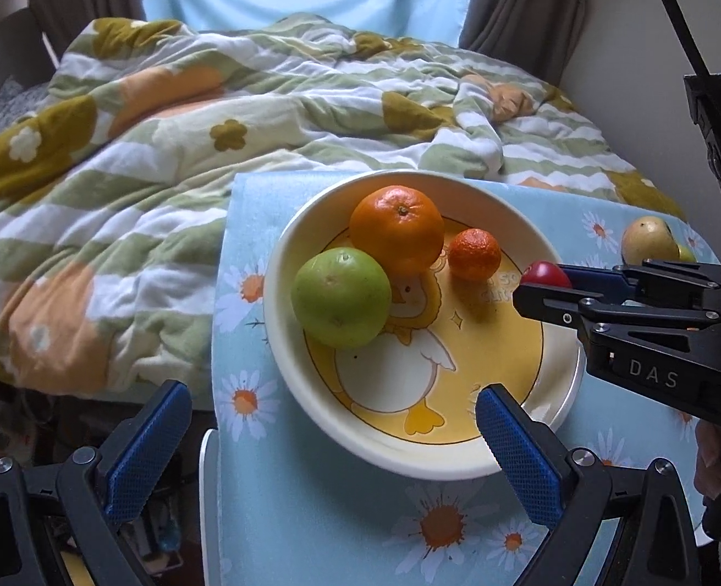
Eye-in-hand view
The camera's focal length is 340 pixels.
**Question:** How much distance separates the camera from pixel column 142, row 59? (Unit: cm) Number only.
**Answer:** 51.9

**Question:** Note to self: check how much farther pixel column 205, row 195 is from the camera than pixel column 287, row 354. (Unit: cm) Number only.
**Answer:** 33.7

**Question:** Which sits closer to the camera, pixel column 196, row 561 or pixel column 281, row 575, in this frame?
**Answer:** pixel column 281, row 575

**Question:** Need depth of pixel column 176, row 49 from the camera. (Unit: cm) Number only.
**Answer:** 51.3

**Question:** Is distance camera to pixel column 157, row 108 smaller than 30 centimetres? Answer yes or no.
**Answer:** No

